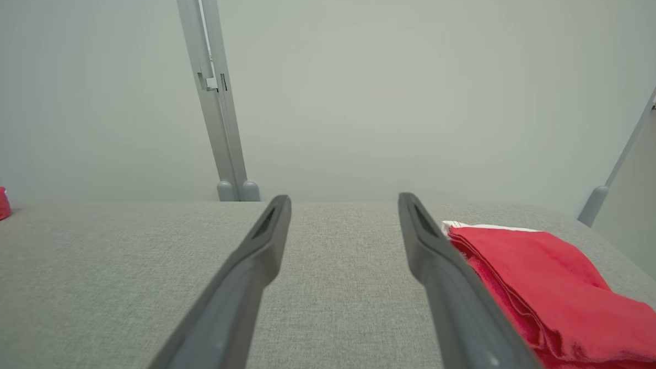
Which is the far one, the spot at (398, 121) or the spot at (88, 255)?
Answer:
spot at (398, 121)
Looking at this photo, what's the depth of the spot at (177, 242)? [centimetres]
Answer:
31.7
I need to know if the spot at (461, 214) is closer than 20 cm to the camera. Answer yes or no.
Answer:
No.
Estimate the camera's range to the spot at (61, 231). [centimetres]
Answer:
33.7
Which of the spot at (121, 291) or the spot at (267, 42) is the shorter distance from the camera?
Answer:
spot at (121, 291)
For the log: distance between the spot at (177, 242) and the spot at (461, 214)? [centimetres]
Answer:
36.7
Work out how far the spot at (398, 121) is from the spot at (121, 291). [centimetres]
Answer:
56.6
